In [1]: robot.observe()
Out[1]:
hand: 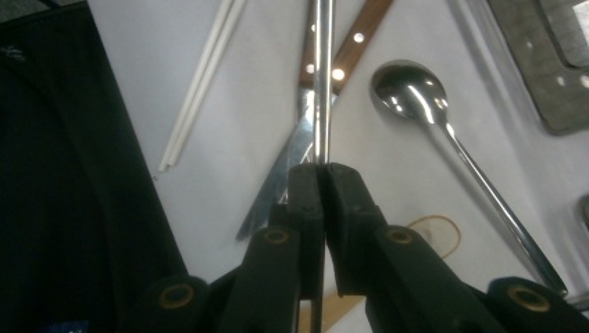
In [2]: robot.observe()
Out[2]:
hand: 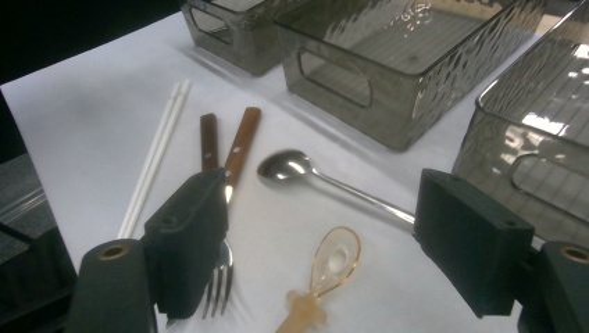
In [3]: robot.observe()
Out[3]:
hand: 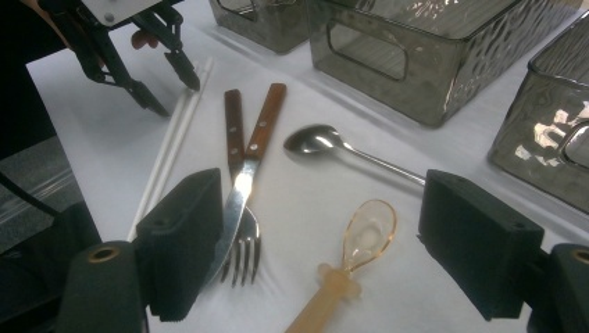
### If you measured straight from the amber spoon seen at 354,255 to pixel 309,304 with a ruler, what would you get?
4.3 cm

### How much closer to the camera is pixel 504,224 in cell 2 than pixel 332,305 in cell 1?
10.3 cm

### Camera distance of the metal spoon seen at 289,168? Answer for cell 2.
24.9 cm

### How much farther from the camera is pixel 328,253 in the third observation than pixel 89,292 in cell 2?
13.5 cm

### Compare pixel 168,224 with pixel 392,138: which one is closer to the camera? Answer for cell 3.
Pixel 168,224

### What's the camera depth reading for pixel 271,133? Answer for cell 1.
19.0 cm

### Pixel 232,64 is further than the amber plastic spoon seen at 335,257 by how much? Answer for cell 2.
17.8 cm

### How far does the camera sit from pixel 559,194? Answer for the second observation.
20.5 cm

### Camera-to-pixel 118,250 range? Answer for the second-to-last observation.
6.6 cm

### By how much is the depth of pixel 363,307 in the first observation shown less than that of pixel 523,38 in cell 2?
13.8 cm

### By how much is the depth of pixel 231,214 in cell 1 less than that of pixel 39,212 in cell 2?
93.8 cm

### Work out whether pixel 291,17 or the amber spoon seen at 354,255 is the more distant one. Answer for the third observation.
Pixel 291,17

